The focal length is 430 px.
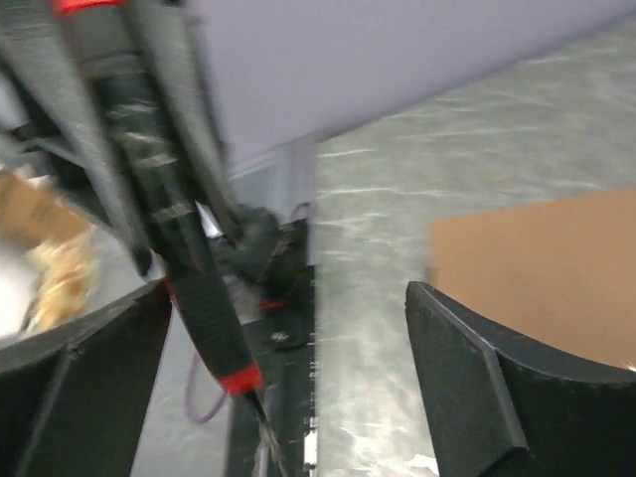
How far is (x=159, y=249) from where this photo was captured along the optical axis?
0.414ft

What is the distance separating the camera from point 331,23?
600 millimetres

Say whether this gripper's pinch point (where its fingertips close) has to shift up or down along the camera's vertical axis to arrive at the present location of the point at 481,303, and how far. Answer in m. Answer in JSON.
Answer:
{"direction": "down", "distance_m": 0.042}

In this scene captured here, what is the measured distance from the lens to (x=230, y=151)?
779 mm

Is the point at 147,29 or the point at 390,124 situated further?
the point at 390,124

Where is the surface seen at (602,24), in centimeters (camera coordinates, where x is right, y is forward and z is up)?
(38.8, 59.1, 29.2)

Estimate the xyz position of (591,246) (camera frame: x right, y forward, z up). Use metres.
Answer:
(0.239, 0.381, -0.007)

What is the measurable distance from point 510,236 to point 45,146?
1.293 ft

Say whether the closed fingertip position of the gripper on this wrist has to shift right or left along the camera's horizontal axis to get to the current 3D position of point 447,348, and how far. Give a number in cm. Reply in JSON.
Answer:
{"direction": "right", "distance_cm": 4.1}

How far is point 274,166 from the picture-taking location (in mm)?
770

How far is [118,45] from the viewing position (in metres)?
0.126

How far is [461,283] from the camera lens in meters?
0.420

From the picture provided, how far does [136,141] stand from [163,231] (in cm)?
2.7

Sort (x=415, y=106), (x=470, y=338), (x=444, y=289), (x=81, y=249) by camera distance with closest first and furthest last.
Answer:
(x=470, y=338), (x=444, y=289), (x=415, y=106), (x=81, y=249)

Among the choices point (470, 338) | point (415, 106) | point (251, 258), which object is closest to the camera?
point (470, 338)

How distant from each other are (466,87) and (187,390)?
59.7 centimetres

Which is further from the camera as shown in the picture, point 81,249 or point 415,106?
point 81,249

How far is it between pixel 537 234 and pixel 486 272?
5.9 centimetres

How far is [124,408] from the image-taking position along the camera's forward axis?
10.9 cm

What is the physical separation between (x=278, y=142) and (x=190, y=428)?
19.28 inches

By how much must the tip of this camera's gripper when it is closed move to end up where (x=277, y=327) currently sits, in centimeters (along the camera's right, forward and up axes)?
(-4.4, 42.3, -10.0)

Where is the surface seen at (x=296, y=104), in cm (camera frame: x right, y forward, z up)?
(-3.6, 71.3, 22.2)

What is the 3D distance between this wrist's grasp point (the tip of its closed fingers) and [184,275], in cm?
3.8

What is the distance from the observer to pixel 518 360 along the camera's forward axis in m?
0.078

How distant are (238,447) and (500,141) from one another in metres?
0.504

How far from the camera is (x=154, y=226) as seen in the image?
124 millimetres

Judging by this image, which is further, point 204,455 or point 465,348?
point 204,455
